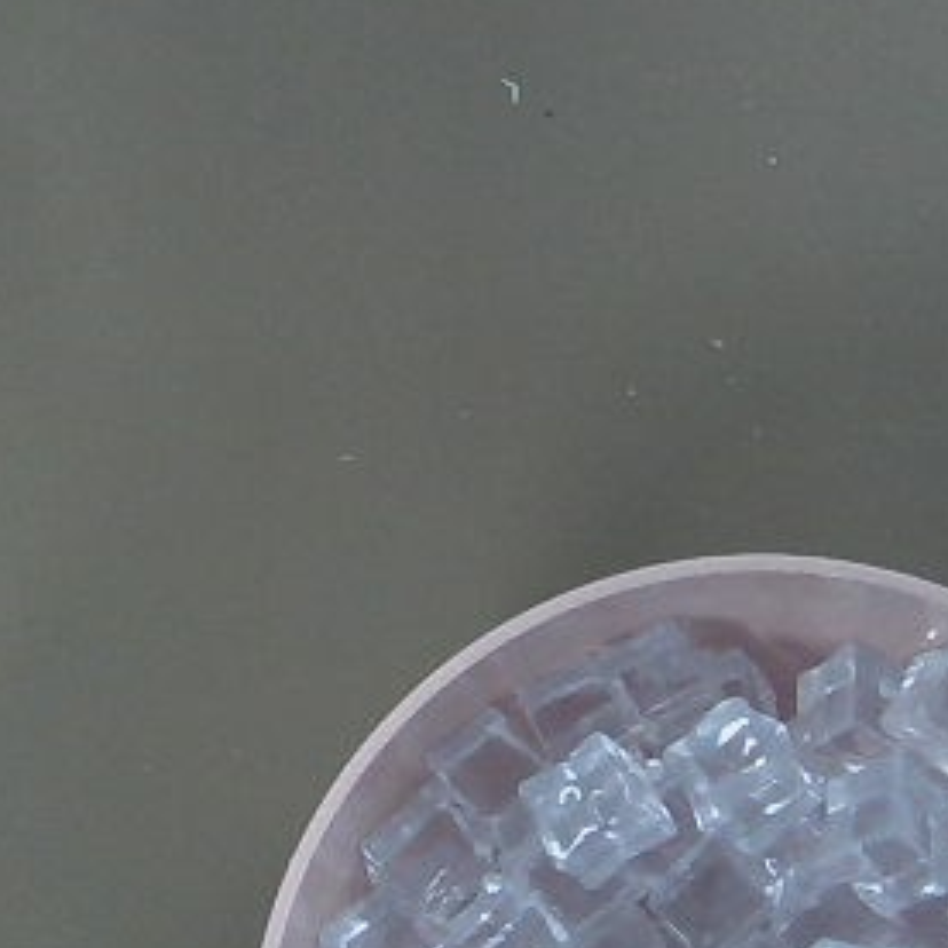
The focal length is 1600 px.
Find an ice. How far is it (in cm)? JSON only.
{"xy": [595, 812], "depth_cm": 33.8}
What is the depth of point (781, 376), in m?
0.41
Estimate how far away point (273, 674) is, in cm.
40.8
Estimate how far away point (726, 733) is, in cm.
34.1
